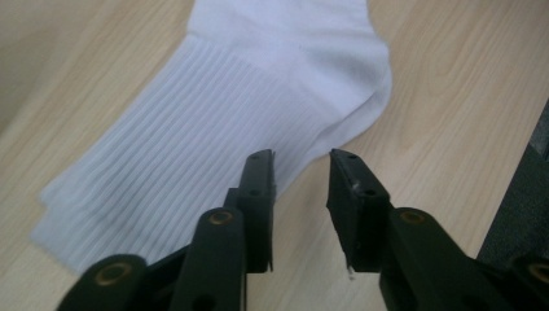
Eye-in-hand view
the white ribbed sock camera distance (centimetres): 14.2
